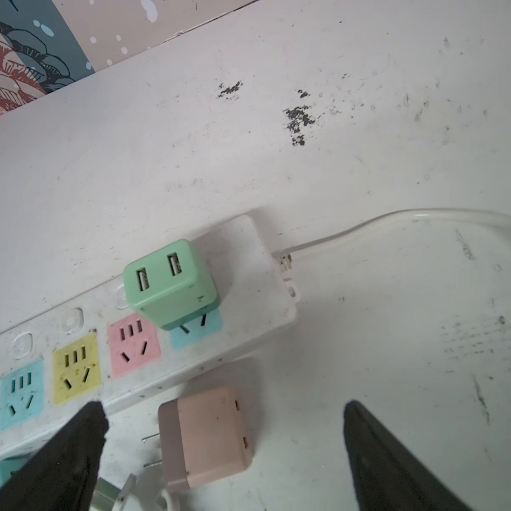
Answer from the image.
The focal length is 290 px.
left-right and up-down from the gripper axis to the green plug at (169, 283): Left: 2.5 centimetres; up: 1.0 centimetres.
left-right and up-down from the gripper axis to the white power strip: Right: 1.4 centimetres; up: 0.3 centimetres.
left-right and up-down from the gripper axis to the pink plug at (204, 435): Left: 0.9 centimetres; down: 6.7 centimetres.
